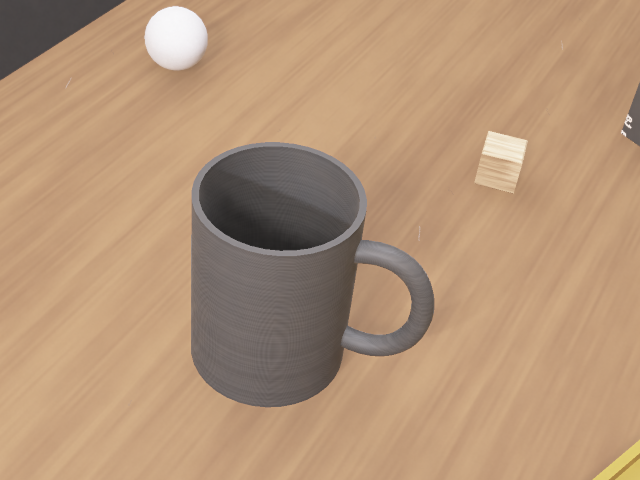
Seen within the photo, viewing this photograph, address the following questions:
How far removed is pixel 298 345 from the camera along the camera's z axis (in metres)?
0.421

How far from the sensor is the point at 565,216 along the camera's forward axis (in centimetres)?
56.5

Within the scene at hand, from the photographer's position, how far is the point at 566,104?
0.651m

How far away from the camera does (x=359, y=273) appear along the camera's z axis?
0.515m

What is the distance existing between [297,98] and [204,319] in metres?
0.238

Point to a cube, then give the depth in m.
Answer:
(501, 162), 0.564 m

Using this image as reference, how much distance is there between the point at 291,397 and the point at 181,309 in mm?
78

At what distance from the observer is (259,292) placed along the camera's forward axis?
1.301 feet

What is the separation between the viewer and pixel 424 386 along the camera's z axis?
1.520ft

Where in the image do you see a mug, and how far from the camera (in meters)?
(285, 298), 0.399 meters

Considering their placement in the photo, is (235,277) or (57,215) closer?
(235,277)

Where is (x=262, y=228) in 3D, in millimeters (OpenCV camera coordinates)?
(-27, -5, 465)

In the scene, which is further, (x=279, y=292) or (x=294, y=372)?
(x=294, y=372)

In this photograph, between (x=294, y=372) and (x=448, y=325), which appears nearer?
(x=294, y=372)

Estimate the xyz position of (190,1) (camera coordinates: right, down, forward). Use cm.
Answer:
(-9.2, -17.0, 70.4)

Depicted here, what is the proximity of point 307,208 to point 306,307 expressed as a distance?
0.209ft

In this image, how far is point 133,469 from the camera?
0.416 meters

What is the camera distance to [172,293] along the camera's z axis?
1.616 ft

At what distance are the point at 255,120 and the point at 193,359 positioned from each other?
0.196 m
